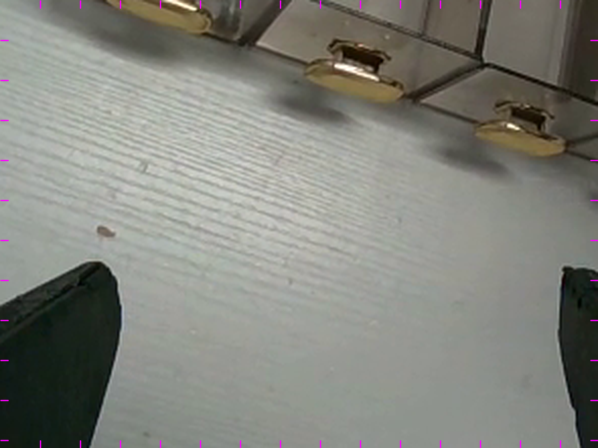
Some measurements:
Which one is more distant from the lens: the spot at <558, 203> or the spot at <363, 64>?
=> The spot at <558, 203>
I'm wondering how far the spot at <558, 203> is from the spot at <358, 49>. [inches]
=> ~5.5 inches
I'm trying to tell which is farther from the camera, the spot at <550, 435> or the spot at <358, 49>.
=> The spot at <550, 435>
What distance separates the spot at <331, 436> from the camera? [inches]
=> ~13.2 inches
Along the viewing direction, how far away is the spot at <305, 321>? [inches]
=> ~13.3 inches
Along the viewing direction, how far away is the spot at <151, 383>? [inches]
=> ~12.5 inches
